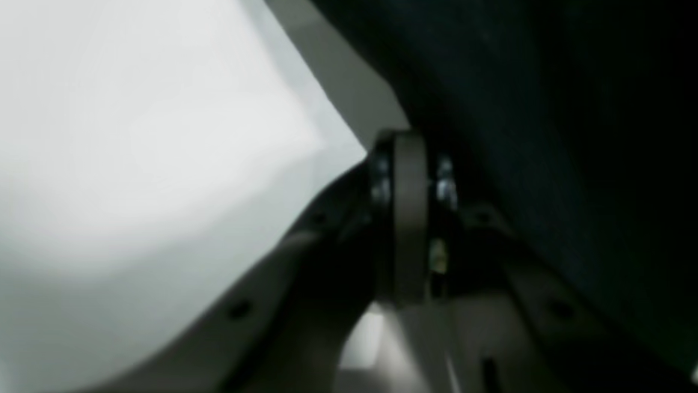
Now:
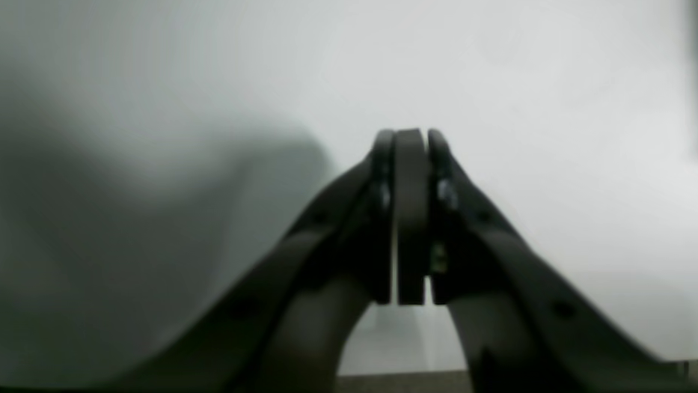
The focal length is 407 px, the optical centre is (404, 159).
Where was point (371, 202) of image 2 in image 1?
on the gripper
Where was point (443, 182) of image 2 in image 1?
on the gripper
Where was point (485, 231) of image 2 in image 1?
on the gripper
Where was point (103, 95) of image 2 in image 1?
out of view
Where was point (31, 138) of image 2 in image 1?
out of view
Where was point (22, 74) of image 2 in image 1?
out of view
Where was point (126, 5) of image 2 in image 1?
out of view
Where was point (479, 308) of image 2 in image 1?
on the gripper
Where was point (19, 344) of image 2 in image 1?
out of view
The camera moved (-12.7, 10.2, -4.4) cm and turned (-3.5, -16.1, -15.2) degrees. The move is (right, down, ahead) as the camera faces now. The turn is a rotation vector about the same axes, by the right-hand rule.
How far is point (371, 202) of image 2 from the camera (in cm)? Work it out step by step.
In image 1: it moves with the camera, so can't triangulate
Depth ≈ 9.1 cm
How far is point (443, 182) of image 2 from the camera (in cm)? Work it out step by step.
In image 1: it moves with the camera, so can't triangulate
Depth ≈ 9.5 cm
